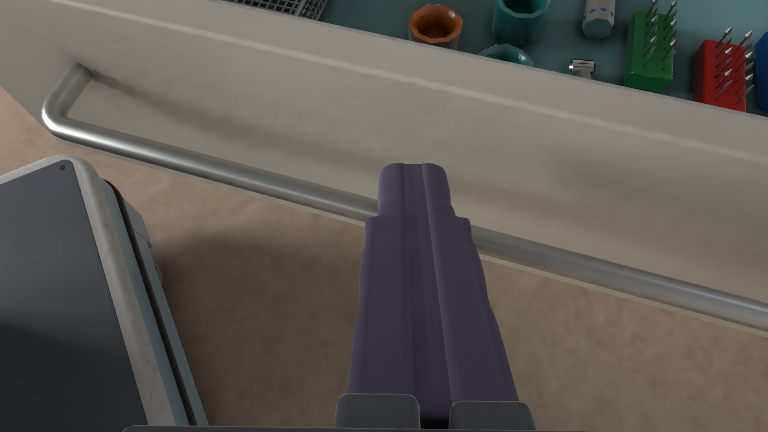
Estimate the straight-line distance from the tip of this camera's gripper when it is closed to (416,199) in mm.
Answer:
28

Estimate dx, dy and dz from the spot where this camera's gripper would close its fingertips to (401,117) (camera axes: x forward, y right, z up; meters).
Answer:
(0.023, -0.003, 0.028)

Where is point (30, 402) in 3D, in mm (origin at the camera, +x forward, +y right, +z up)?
(472, -338, -178)

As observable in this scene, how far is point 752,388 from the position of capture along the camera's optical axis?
675 millimetres

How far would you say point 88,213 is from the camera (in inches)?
22.16

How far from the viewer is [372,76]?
0.575 ft

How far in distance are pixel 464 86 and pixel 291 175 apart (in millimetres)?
124

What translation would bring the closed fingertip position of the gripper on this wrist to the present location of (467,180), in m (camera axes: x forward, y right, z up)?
(0.049, 0.027, 0.005)

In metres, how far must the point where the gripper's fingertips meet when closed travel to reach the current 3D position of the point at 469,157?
0.044

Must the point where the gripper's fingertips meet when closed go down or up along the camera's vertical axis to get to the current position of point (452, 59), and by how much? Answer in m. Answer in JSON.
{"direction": "up", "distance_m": 0.045}

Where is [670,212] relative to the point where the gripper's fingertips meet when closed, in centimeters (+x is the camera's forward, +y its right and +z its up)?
(2.5, 10.2, -0.9)

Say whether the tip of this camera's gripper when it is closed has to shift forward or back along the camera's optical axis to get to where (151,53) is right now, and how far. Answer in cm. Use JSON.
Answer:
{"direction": "forward", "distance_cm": 3.6}

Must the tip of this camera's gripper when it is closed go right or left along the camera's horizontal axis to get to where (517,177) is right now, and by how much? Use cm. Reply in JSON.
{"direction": "right", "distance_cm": 4.5}

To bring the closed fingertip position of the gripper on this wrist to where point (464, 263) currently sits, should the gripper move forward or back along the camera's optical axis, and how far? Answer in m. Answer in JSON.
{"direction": "back", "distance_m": 0.057}

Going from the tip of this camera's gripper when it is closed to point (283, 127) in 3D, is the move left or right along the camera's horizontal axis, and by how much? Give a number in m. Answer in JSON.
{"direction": "left", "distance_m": 0.055}

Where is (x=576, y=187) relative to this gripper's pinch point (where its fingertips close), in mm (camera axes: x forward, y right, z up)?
(29, 67, 1)

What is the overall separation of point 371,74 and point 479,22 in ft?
0.713

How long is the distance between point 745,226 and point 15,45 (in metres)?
0.324

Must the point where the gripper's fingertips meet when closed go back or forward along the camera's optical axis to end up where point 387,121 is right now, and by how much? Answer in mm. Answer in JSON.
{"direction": "forward", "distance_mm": 28}

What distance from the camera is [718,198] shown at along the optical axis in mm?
177
